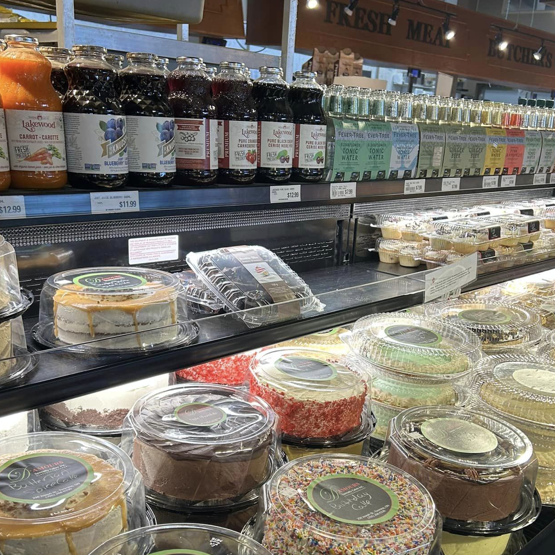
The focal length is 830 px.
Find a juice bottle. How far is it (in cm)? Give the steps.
Position in the image: (32, 115)
Edge pixels: (17, 34), (43, 187)
Size in pixels = √((43 - 17)² + (187 - 34)²) = 155 px
Physical size ≈ 19.5 cm
Distance from the camera = focal length · physical size / size in pixels = 830 · 19.5 / 155 = 104.4 cm
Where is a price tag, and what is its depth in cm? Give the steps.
Position in the image: (450, 278)
Edge pixels: (424, 295), (477, 260)
Size in pixels = √((477 - 424)² + (295 - 260)²) = 64 px
Physical size ≈ 11.8 cm
Distance from the camera = focal length · physical size / size in pixels = 830 · 11.8 / 64 = 153.0 cm
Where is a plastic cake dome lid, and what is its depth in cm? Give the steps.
Position in the image: (352, 502)
Edge pixels: (267, 485), (435, 520)
Size in pixels = √((435 - 267)² + (520 - 485)²) = 172 px
Physical size ≈ 21.0 cm
Distance from the camera = focal length · physical size / size in pixels = 830 · 21.0 / 172 = 101.3 cm
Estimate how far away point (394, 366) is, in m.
1.386
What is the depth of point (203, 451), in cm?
103.1
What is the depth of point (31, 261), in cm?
126.6
